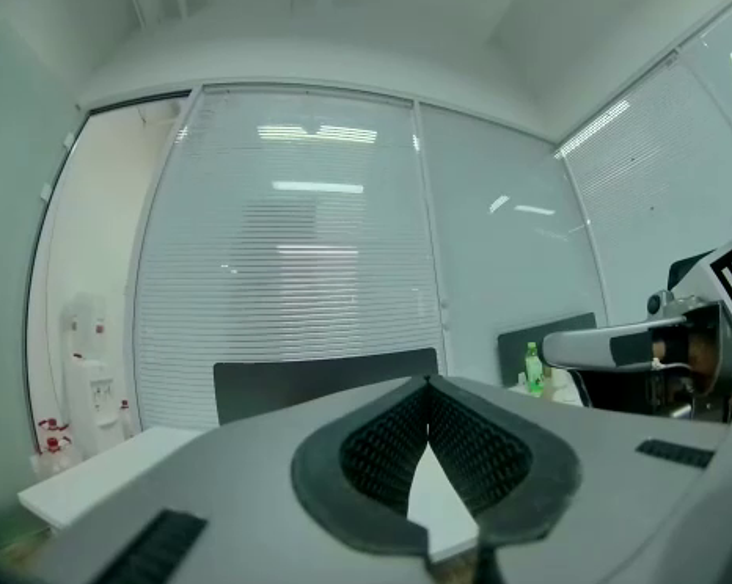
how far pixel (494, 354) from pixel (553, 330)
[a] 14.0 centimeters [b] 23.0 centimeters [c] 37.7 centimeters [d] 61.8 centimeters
[c] 37.7 centimeters
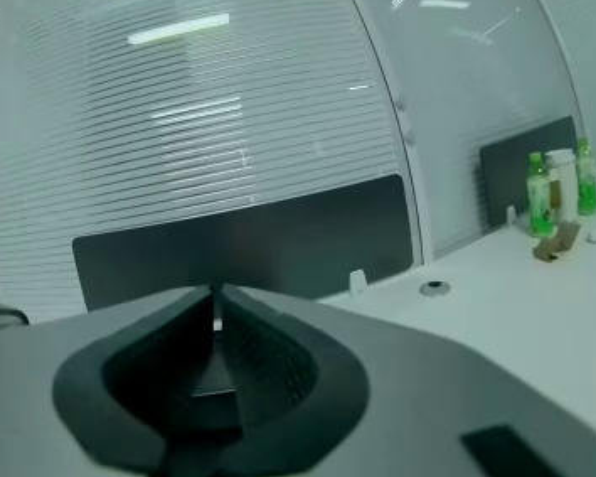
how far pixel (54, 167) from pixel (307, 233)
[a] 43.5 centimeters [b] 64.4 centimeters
[b] 64.4 centimeters
